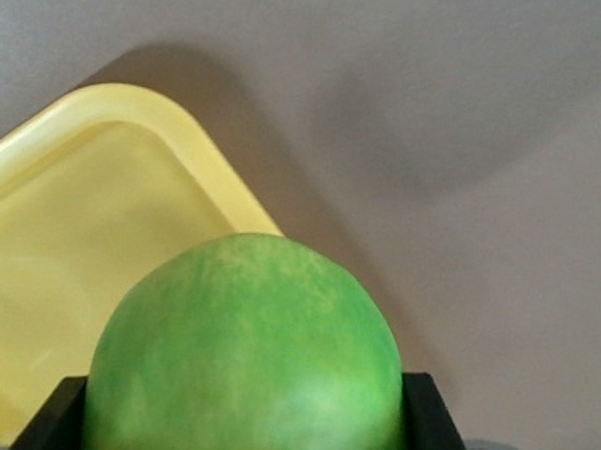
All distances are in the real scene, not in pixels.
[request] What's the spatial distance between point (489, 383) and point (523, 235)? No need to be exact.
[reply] Around 0.09 m.
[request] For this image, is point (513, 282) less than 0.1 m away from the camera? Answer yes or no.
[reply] no
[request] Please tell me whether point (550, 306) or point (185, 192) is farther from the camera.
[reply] Point (550, 306), it's more distant.
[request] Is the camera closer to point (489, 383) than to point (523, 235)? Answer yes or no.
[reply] no
